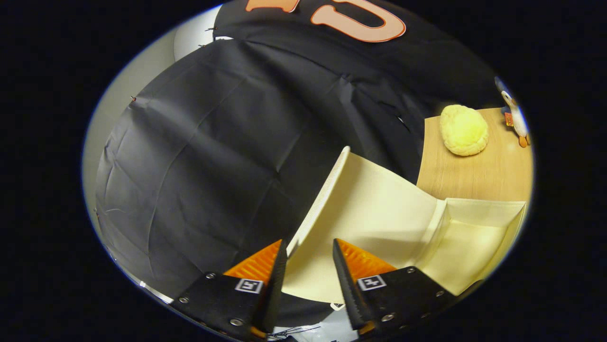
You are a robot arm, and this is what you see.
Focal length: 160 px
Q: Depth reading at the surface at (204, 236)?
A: Approx. 47.7 centimeters.
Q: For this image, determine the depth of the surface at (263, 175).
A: Approx. 58.5 centimeters.
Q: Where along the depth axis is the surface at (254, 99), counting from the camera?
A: Approx. 58.0 centimeters.
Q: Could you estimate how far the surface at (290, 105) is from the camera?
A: Approx. 62.1 centimeters.
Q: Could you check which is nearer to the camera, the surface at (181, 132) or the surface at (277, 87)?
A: The surface at (181, 132).
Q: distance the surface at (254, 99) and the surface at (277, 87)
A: Approx. 12.5 centimeters.
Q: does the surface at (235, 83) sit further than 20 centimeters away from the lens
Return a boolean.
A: True
